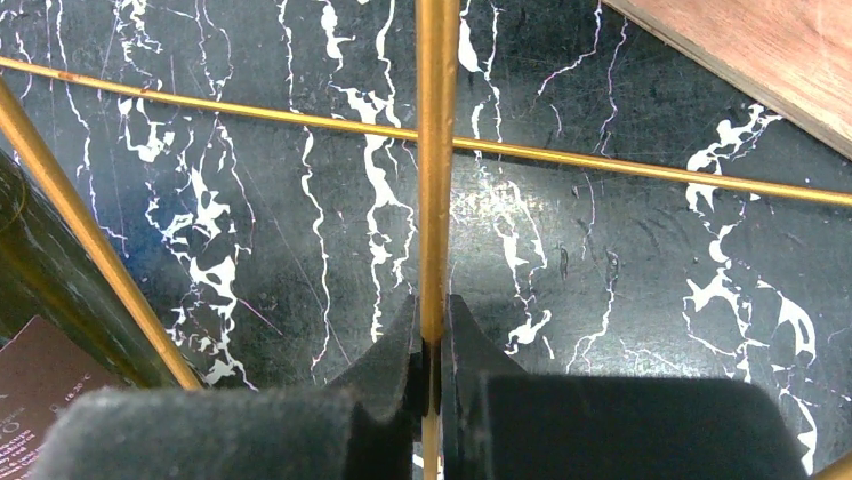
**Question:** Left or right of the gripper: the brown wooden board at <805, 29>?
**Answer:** Right.

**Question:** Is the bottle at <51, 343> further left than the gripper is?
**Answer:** Yes.

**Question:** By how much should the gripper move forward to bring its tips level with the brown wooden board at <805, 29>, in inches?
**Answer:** 4 inches.

